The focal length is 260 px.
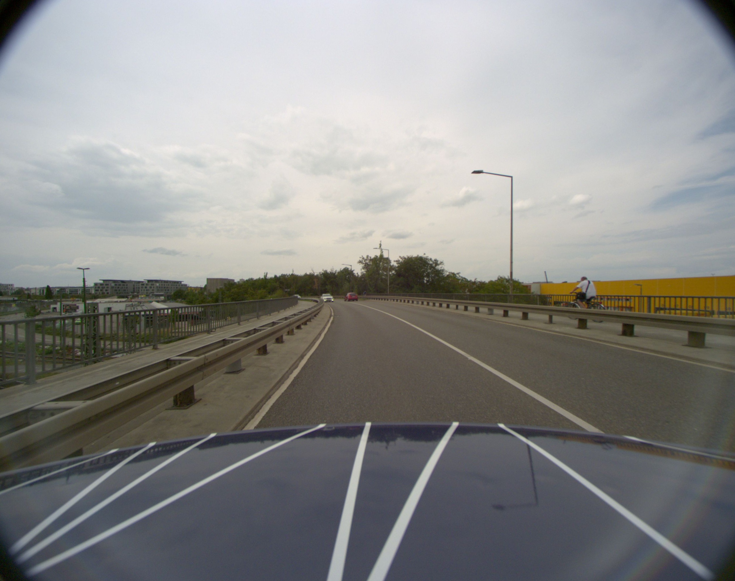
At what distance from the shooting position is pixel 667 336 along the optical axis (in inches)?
257

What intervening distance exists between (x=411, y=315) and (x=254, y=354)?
10.2 m

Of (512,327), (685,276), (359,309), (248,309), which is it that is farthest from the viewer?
(685,276)

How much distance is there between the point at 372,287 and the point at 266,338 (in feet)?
161

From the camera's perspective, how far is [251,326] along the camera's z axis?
11373mm

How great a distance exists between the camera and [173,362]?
5.65 metres

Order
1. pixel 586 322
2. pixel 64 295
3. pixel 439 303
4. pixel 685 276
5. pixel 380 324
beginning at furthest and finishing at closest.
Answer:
pixel 685 276
pixel 64 295
pixel 439 303
pixel 380 324
pixel 586 322

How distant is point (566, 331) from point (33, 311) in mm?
126692

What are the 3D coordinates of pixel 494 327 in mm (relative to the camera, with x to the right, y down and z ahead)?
(4460, 1210, 9196)

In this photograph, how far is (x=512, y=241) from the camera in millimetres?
16046

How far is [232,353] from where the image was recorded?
4510mm

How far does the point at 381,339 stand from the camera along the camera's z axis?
8515mm

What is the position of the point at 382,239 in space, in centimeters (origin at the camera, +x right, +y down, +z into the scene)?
(273, -1077, 5190)

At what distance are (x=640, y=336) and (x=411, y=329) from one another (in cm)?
598

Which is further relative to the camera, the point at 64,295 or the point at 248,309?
the point at 64,295

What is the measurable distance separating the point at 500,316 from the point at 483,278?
45654 millimetres

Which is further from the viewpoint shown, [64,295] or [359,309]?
[64,295]

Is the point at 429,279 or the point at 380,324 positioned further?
the point at 429,279

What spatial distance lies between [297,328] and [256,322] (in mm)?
5515

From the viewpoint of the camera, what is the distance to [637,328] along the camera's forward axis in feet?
21.5

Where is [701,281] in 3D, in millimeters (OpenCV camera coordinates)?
(92823, -3335, 71936)

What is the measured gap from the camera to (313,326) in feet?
38.9

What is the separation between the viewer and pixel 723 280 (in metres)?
67.2
